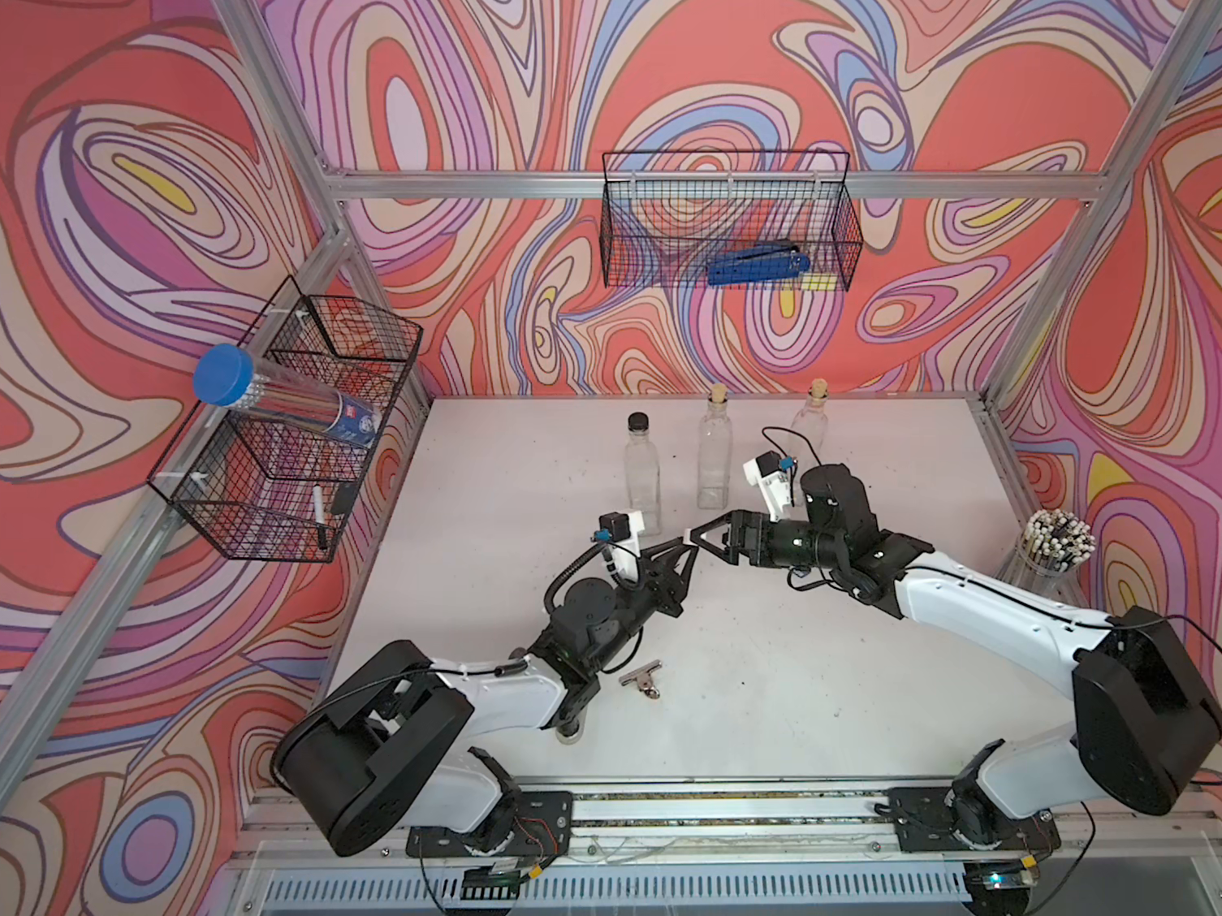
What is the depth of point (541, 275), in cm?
105.5
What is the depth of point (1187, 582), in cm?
78.8
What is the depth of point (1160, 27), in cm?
77.7
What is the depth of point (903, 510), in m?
1.066
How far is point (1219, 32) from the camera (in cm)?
74.5
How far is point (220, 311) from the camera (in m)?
0.718
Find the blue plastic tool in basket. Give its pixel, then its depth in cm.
(778, 263), 91.6 cm
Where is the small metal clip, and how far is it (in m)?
(642, 676), 0.870 m
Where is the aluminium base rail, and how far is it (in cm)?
(807, 818), 76.4 cm
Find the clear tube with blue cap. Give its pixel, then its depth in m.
(227, 374), 0.633 m
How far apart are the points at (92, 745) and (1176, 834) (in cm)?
122.0
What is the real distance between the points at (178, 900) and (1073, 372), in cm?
144.0
